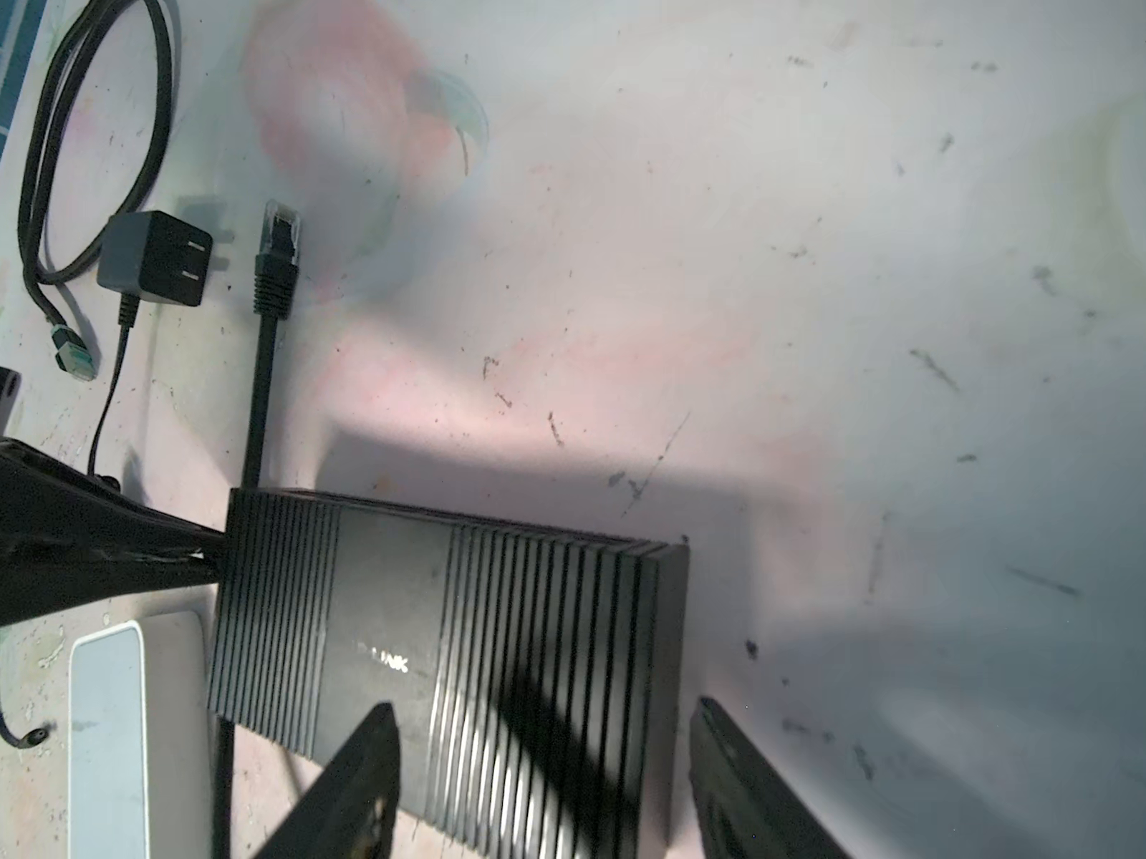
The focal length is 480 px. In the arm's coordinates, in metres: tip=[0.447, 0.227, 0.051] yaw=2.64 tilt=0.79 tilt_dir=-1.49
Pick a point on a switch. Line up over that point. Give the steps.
Switch: pixel (432, 632)
Going straight down, the gripper lands at: (538, 720)
Error right in the picture: about -0.027 m
Error up in the picture: about 0.014 m
Picture right, in the arm's axes = (cos(yaw), sin(yaw)) = (cos(2.64), sin(2.64)) = (-0.877, 0.481)
Picture up, in the arm's axes = (-sin(yaw), cos(yaw)) = (-0.481, -0.877)
Move = error right * picture right + error up * picture up = -0.027 * (-0.877, 0.481) + 0.014 * (-0.481, -0.877) = (0.017, -0.025) m
New position = tip + move = (0.447, 0.227) + (0.017, -0.025) = (0.464, 0.202) m
Distance to move = sqrt(0.017^2 + (-0.025)^2) = 0.030 m
Lined up before the move (within 0.02 m)? 0.030 >= 0.02, so no
